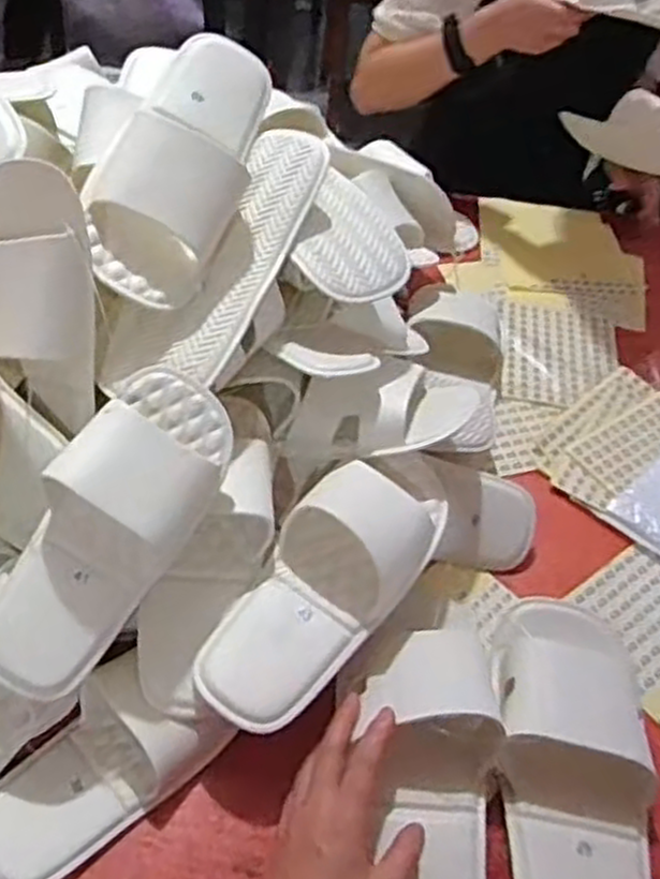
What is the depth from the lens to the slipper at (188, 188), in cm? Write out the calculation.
Edges: (240, 44), (116, 291)
Actual size across the line of sight ~ 21.9 cm
Size in pixels = sqrt((240 - 116)**2 + (291 - 44)**2) = 276 px
Focal length ~ 810 px
Depth = focal length * actual size / size in pixels = 810 * 21.9 / 276 = 64.3 cm
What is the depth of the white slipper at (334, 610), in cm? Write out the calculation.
Edges: (424, 461), (213, 709)
Actual size across the line of sight ~ 24.3 cm
Size in pixels = sqrt((424 - 213)**2 + (709 - 461)**2) = 326 px
Depth = focal length * actual size / size in pixels = 810 * 24.3 / 326 = 60.4 cm
